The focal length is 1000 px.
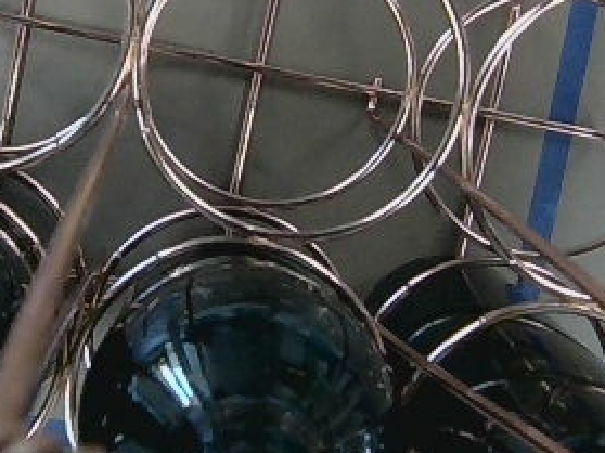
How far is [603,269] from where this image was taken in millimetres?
393

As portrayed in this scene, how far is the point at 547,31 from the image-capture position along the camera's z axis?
374 mm

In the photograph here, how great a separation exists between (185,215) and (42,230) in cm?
5.2

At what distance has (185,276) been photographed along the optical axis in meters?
0.21

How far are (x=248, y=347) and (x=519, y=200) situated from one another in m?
0.21

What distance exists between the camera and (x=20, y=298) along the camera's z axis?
0.24 meters

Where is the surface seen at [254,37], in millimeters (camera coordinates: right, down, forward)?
(-17, -69, 362)

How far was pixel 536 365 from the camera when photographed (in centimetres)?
27.4

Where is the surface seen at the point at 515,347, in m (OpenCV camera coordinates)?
(0.057, 0.033, 0.286)

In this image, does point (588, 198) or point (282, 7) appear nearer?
point (282, 7)

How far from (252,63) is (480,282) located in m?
0.11

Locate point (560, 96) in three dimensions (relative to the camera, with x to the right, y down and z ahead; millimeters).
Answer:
(94, -48, 379)

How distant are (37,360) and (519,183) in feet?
0.69

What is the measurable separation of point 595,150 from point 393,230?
8.0cm

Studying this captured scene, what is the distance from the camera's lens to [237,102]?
0.37m

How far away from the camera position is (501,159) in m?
0.38

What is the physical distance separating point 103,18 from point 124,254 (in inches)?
3.41

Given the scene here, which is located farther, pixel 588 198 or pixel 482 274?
pixel 588 198

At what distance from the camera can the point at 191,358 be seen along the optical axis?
19.3 centimetres

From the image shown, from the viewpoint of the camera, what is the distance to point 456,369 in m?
0.28
